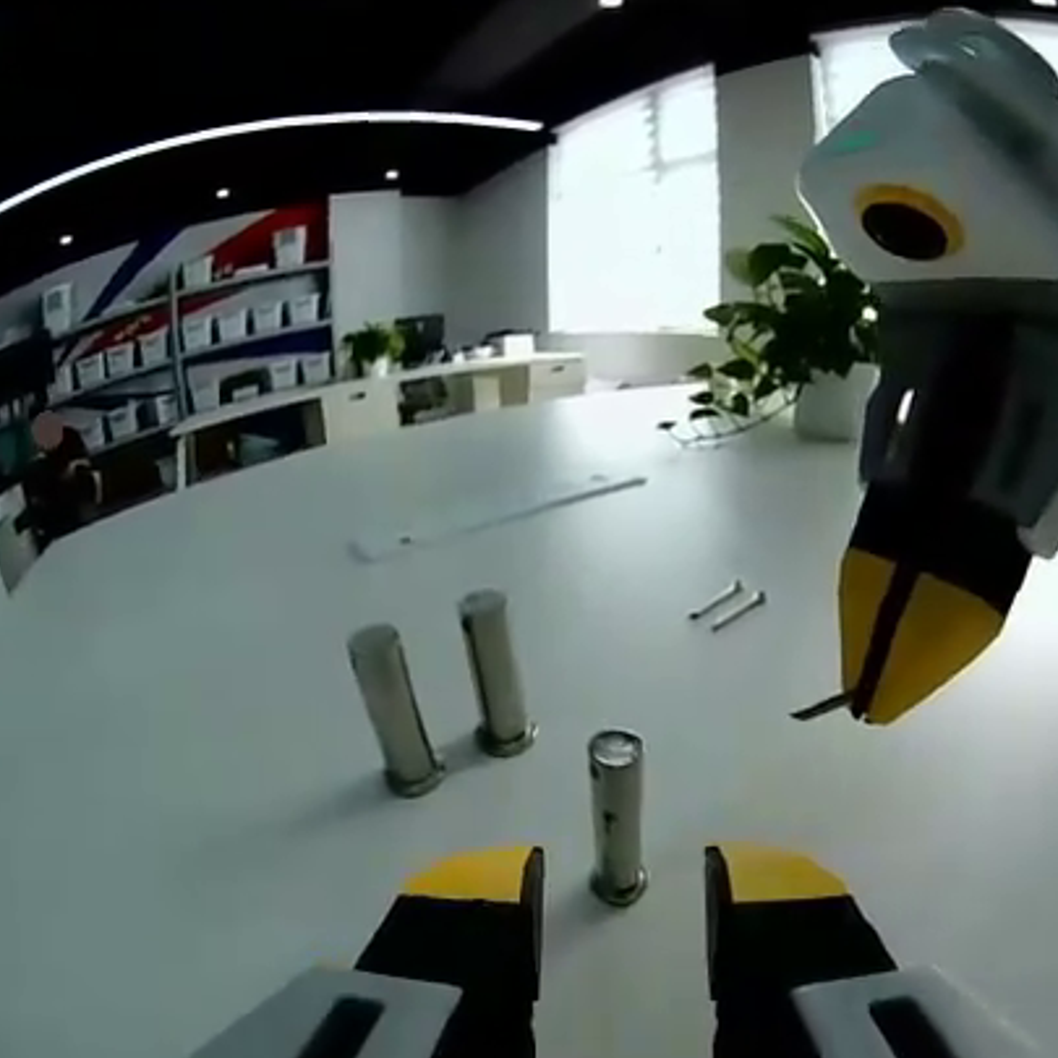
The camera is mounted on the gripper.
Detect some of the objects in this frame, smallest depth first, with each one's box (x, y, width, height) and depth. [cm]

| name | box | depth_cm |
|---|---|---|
| silver metal cylinder | [588, 729, 60, 177] | 12.9 |
| silver metal cylinder | [347, 624, 97, 173] | 19.1 |
| silver metal cylinder | [460, 590, 76, 168] | 21.4 |
| green potted plant | [690, 214, 188, 227] | 68.7 |
| green potted plant | [342, 324, 63, 52] | 278.6 |
| white storage bin | [217, 308, 31, 34] | 342.1 |
| white storage bin | [272, 227, 36, 42] | 348.7 |
| white storage bin | [253, 300, 32, 34] | 363.3 |

